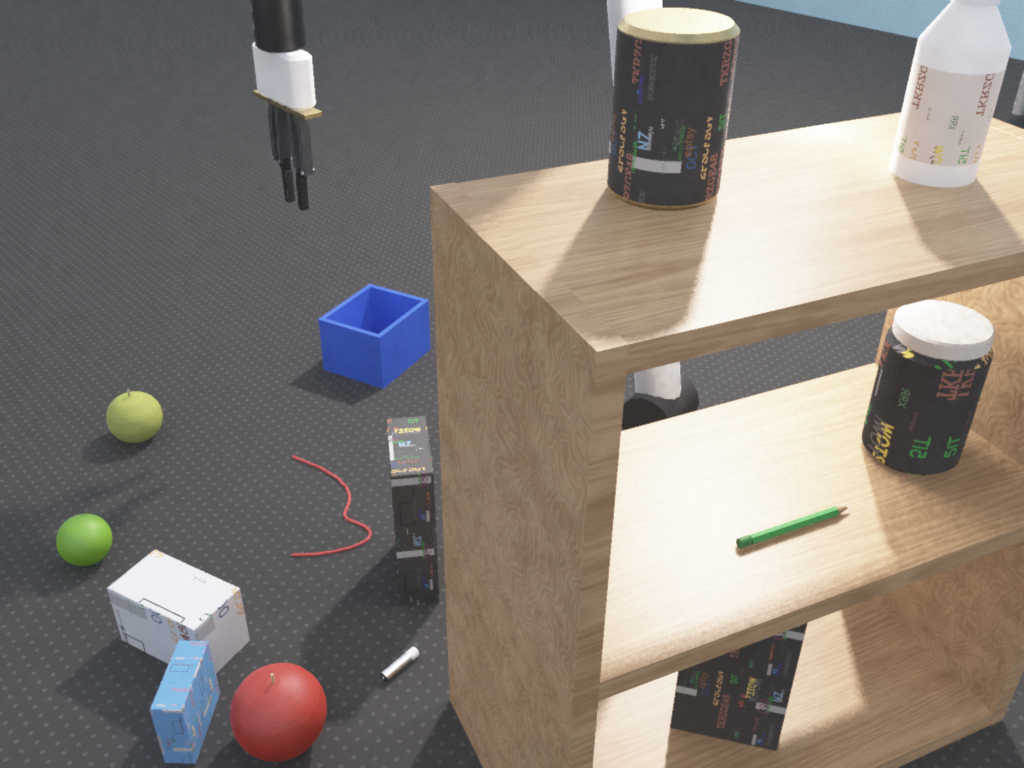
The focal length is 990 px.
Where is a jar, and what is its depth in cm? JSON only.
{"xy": [928, 387], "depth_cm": 76.0}
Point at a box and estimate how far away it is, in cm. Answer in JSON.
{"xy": [413, 510], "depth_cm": 97.7}
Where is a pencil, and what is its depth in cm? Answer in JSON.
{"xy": [789, 526], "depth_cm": 74.4}
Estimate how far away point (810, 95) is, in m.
2.581
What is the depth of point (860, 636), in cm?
99.3
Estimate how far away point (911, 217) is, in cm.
62.7
